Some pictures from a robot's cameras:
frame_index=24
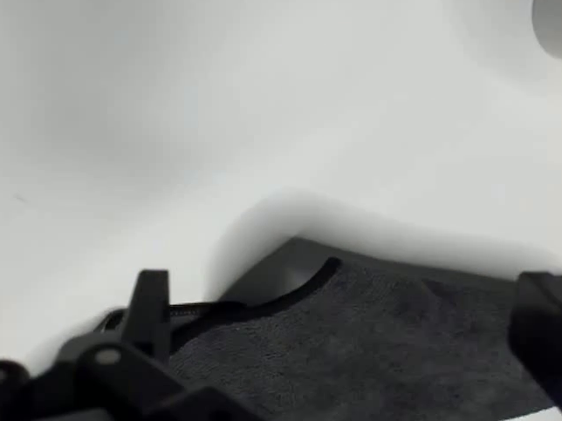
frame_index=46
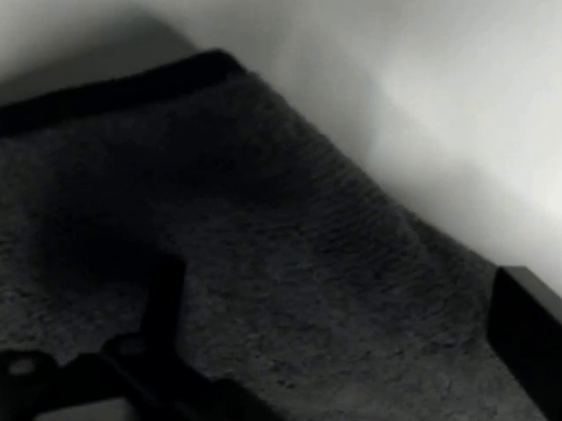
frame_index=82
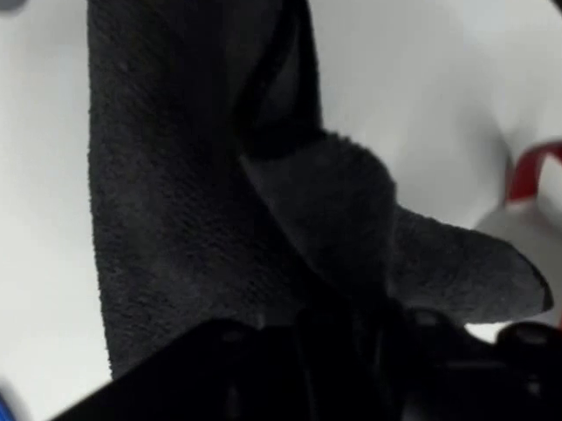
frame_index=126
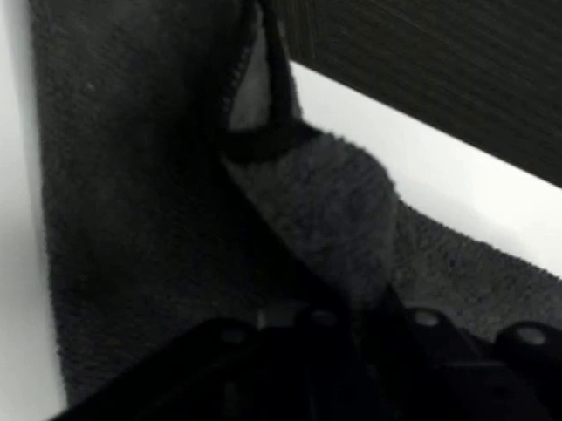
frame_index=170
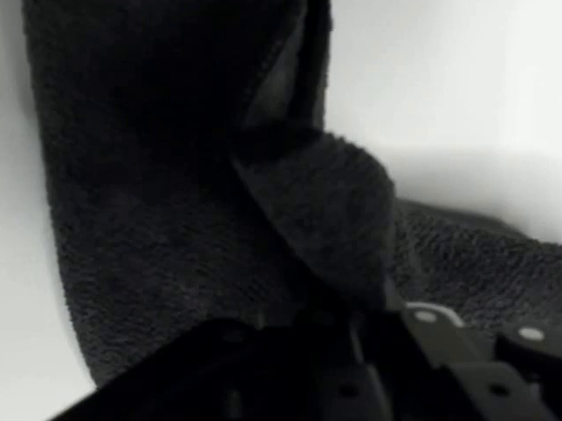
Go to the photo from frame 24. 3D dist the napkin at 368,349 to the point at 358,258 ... 6 cm
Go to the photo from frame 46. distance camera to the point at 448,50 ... 20 cm
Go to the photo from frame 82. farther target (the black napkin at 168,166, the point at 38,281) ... The point at 38,281
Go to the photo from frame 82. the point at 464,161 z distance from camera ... 39 cm
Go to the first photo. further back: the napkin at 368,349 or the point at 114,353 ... The napkin at 368,349
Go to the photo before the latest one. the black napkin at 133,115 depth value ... 18 cm
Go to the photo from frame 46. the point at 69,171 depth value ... 16 cm
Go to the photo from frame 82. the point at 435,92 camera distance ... 37 cm
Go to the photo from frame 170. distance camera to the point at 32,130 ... 16 cm
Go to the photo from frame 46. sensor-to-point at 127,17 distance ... 16 cm
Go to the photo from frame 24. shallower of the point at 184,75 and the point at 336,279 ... The point at 184,75
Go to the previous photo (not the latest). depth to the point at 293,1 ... 100 cm
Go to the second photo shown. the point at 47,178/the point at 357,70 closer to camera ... The point at 47,178
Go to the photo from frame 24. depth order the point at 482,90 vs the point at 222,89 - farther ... The point at 482,90
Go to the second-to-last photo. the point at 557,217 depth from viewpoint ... 25 cm
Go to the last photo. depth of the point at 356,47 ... 19 cm
